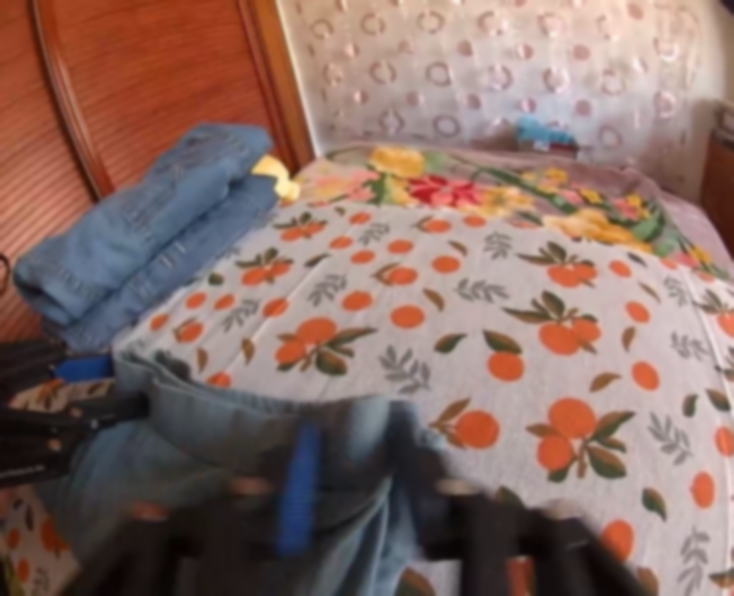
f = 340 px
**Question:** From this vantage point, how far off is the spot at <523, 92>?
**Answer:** ~144.3 centimetres

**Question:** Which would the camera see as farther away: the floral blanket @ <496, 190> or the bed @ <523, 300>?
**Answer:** the floral blanket

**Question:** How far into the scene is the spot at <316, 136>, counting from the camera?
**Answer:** ~210.9 centimetres

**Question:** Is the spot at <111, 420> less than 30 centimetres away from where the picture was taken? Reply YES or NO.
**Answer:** YES

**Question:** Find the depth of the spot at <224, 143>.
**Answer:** ~30.2 centimetres

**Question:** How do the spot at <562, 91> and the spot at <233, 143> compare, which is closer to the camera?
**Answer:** the spot at <233, 143>

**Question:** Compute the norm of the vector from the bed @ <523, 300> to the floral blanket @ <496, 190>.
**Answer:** ~80.7 centimetres

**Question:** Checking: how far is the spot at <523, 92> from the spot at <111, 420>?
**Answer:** ~199.5 centimetres

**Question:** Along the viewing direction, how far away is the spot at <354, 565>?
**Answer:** ~8.8 centimetres

